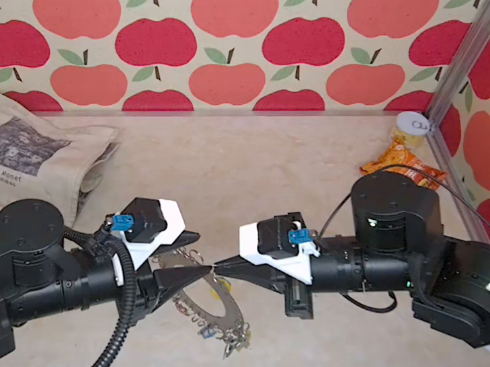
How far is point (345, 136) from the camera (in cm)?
119.7
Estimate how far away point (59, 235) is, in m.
0.402
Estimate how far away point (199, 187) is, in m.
1.098
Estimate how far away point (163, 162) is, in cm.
114.5
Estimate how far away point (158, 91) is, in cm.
123.2
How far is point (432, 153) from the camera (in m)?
1.165
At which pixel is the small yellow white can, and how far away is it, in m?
(411, 125), 1.137 m
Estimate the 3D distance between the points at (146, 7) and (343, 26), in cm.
44.2
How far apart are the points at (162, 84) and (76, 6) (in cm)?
28.3
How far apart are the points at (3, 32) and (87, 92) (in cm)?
24.0
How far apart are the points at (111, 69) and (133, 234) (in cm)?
82.0
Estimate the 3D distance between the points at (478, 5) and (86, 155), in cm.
89.3
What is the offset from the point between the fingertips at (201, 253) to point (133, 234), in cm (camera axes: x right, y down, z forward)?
-6.5, -3.7, -11.5
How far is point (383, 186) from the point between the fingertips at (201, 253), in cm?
19.9
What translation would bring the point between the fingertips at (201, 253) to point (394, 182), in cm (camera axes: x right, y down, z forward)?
16.9, -8.1, -9.2
